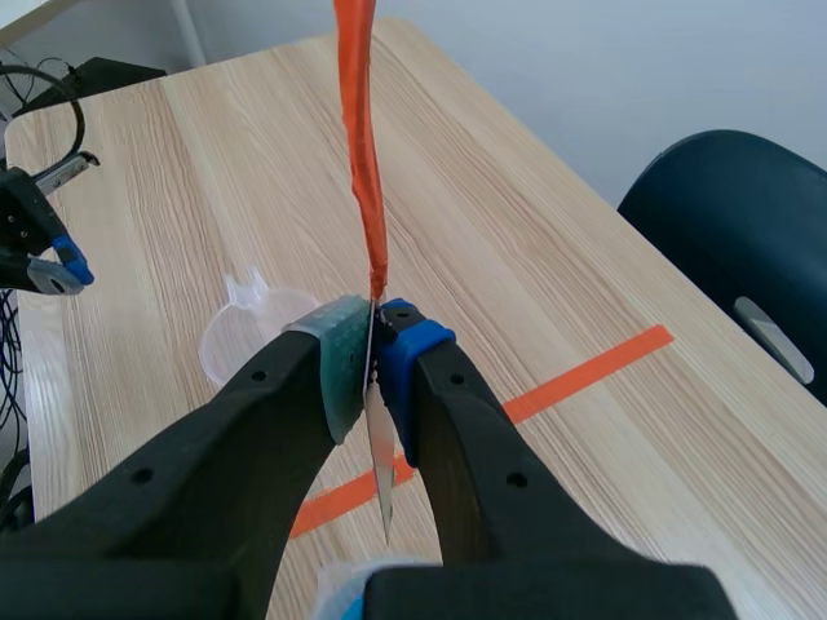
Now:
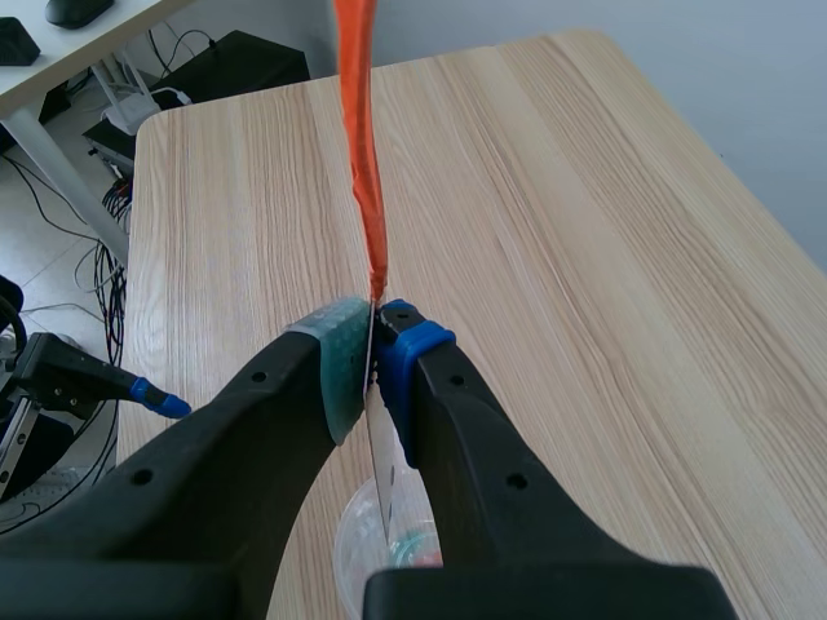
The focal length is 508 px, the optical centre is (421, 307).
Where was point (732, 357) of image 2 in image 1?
[503, 229]
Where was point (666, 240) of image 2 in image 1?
[456, 161]
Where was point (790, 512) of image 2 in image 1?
[541, 315]
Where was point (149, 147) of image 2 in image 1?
[18, 143]
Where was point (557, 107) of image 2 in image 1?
[372, 79]
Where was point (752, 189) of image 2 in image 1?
[557, 139]
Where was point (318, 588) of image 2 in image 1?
hidden
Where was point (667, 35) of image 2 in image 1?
[467, 22]
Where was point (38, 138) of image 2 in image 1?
out of view
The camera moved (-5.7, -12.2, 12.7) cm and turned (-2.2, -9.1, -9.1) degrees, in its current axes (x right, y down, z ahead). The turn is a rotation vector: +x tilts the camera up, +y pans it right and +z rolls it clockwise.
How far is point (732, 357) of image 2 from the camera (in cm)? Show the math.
Same point in image 1: (503, 229)
Lens distortion: small
Without the rotation = (503, 229) rotated by (2.2, 9.1, 9.1) degrees = (603, 227)
Shift in y = 227 − 357 = -130 px
Pixels from centre = 227 − 307 = -80 px
Depth = (focal length × move down − pixels from centre × move ahead) ÷ shift = (508 × (-12.2) − (-80) × 12.7) ÷ (-130) = (-6197.6 − (-1016)) ÷ (-130) = -5181.6 ÷ (-130) = 39.9 cm
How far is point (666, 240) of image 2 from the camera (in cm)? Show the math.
Same point in image 1: (456, 161)
Lens distortion: small
Without the rotation = (456, 161) rotated by (2.2, 9.1, 9.1) degrees = (565, 150)
Shift in x = 565 − 666 = -101 px
Pixels from centre = 565 − 421 = 144 px
Depth = (focal length × move right − pixels from centre × move ahead) ÷ shift = (508 × (-5.7) − 144 × 12.7) ÷ (-101) = (-2895.6 − 1828.8) ÷ (-101) = -4724.4 ÷ (-101) = 46.8 cm
